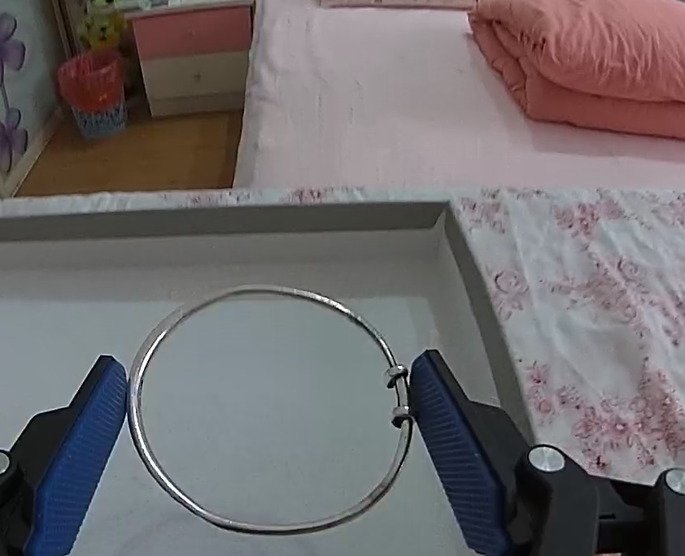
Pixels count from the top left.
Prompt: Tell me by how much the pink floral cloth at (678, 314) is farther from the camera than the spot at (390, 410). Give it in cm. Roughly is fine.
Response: ~3 centimeters

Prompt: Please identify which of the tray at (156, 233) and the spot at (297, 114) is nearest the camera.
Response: The tray at (156, 233)

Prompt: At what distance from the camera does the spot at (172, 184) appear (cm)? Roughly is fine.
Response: ~150 centimeters

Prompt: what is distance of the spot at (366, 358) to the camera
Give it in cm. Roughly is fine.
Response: ~20 centimeters

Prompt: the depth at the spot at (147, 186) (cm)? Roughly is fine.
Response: ~149 centimeters

